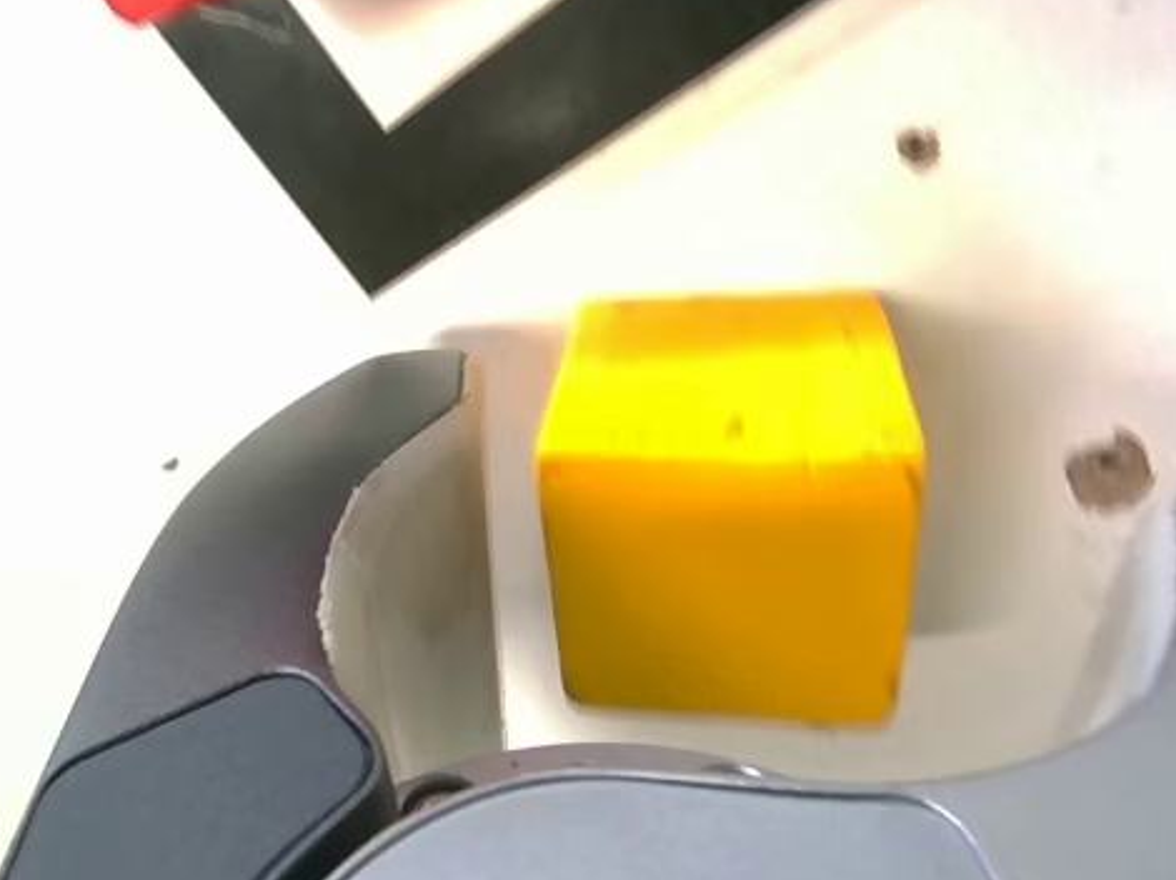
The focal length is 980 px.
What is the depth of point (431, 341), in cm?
14.7
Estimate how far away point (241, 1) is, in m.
0.126
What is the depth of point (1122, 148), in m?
0.113
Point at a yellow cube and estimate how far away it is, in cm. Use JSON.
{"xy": [734, 448], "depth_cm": 10.3}
